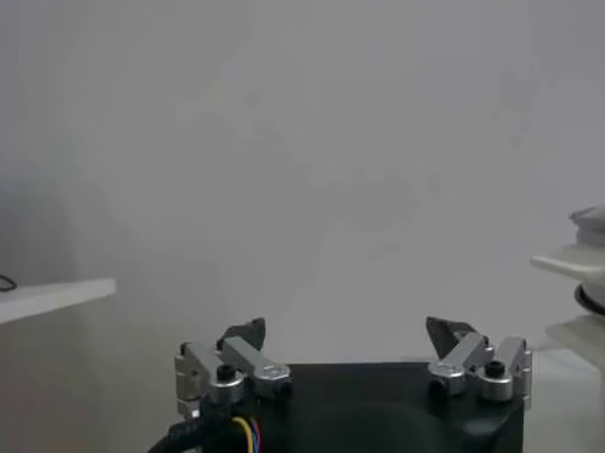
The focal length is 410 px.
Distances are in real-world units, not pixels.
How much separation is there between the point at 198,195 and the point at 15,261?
354mm

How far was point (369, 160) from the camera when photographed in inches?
24.48

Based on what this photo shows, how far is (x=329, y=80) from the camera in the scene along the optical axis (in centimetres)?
62.4

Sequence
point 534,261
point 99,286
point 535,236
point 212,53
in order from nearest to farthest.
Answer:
point 534,261
point 99,286
point 535,236
point 212,53

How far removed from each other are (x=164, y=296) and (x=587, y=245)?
606 millimetres

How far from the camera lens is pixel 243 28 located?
63.9 cm

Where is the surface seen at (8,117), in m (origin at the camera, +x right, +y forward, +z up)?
(-0.496, 0.710, 0.184)

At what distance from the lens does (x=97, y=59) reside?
26.65 inches

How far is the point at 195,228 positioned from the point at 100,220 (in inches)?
6.55

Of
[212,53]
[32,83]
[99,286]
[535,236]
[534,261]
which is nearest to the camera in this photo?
[534,261]

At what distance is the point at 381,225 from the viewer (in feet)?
2.052

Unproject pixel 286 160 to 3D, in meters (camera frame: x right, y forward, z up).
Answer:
(-0.024, 0.642, 0.103)

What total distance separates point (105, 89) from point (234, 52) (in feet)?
0.734

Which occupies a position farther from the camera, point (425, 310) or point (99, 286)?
point (425, 310)

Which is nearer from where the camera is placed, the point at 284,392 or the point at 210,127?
the point at 284,392

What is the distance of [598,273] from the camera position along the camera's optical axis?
0.820 ft

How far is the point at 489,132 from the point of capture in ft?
1.940

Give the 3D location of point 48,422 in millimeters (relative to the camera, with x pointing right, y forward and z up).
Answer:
(-453, 743, -352)

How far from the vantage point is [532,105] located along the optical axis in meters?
0.580

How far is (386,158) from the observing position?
24.31 inches

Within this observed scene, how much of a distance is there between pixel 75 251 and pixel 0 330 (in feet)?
0.679

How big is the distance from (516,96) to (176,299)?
0.624 m

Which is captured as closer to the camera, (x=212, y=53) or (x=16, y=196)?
(x=212, y=53)
